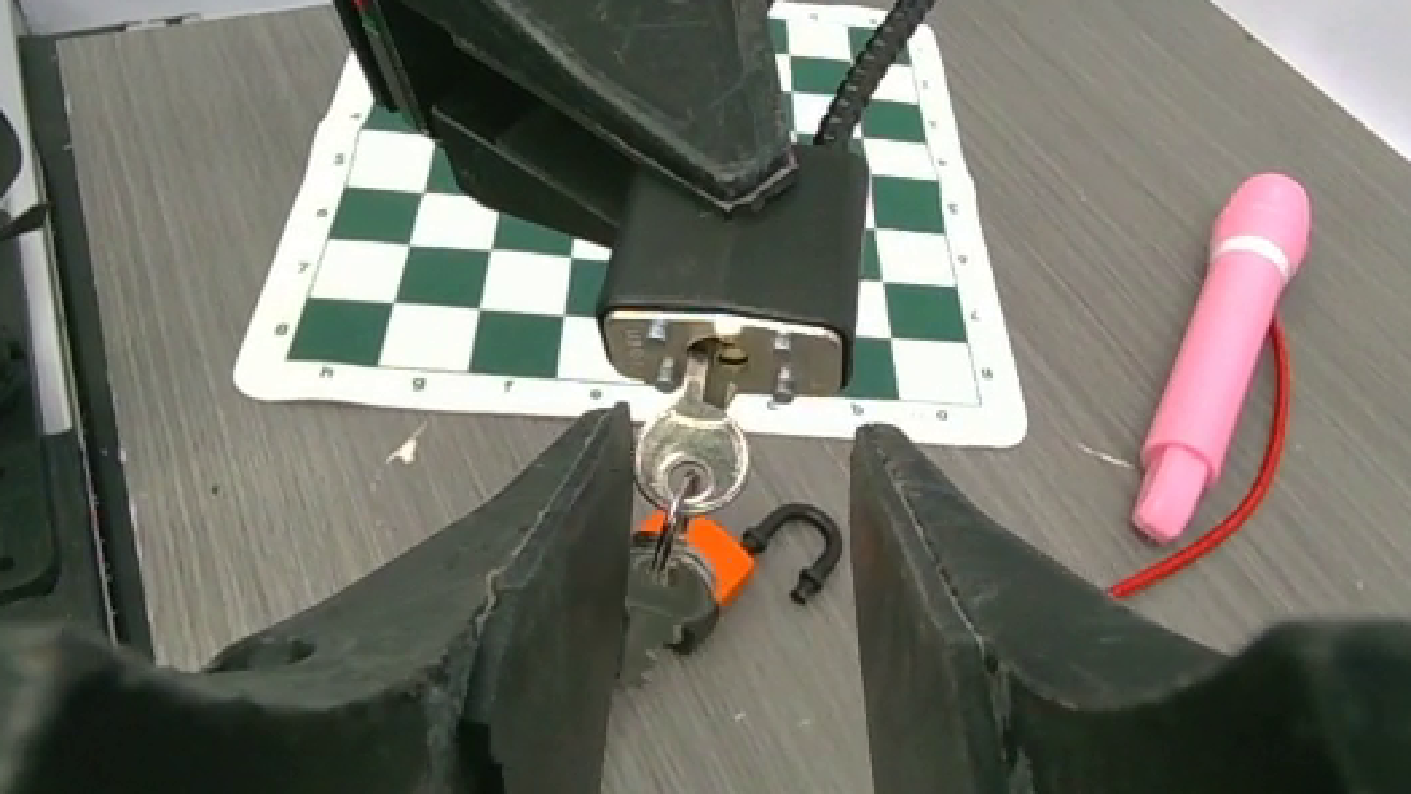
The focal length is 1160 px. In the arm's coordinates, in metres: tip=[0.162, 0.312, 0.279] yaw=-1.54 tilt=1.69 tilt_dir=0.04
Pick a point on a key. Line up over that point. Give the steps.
Key: at (693, 446)
Spot straight below the gripper: (731, 440)
Error right in the image: about -0.004 m
Error up in the image: about 0.000 m
Image right, in the arm's axes = (cos(yaw), sin(yaw)) = (cos(-1.54), sin(-1.54)) = (0.031, -1.000)
Image up, in the arm's axes = (-sin(yaw), cos(yaw)) = (1.000, 0.031)
Move = error right * image right + error up * image up = -0.004 * (0.031, -1.000) + 0.000 * (1.000, 0.031) = (0.000, 0.004) m
New position = tip + move = (0.162, 0.312) + (0.000, 0.004) = (0.162, 0.316) m
Distance to move = sqrt(0.000^2 + 0.004^2) = 0.004 m
Already lined up (within 0.02 m)? 0.004 < 0.02, so yes
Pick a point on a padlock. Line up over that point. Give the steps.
Padlock: at (744, 274)
Spot straight below the gripper: (731, 440)
Error right in the image: about -0.001 m
Error up in the image: about 0.015 m
Image right, in the arm's axes = (cos(yaw), sin(yaw)) = (cos(-1.54), sin(-1.54)) = (0.031, -1.000)
Image up, in the arm's axes = (-sin(yaw), cos(yaw)) = (1.000, 0.031)
Move = error right * image right + error up * image up = -0.001 * (0.031, -1.000) + 0.015 * (1.000, 0.031) = (0.015, 0.001) m
New position = tip + move = (0.162, 0.312) + (0.015, 0.001) = (0.177, 0.313) m
Distance to move = sqrt(0.015^2 + 0.001^2) = 0.015 m
Already lined up (within 0.02 m)? 0.015 < 0.02, so yes
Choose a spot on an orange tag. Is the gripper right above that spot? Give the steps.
Orange tag: at (728, 551)
Spot straight below the gripper: (731, 440)
Error right in the image: about 0.026 m
Error up in the image: about 0.150 m, after correcting for the viewing angle (in raw pixels, the point is below the landing spot)
Image right, in the arm's axes = (cos(yaw), sin(yaw)) = (cos(-1.54), sin(-1.54)) = (0.031, -1.000)
Image up, in the arm's axes = (-sin(yaw), cos(yaw)) = (1.000, 0.031)
Move = error right * image right + error up * image up = 0.026 * (0.031, -1.000) + 0.150 * (1.000, 0.031) = (0.151, -0.021) m
New position = tip + move = (0.162, 0.312) + (0.151, -0.021) = (0.313, 0.291) m
Distance to move = sqrt(0.151^2 + (-0.021)^2) = 0.152 m
Lined up (within 0.02 m)? 0.152 >= 0.02, so no
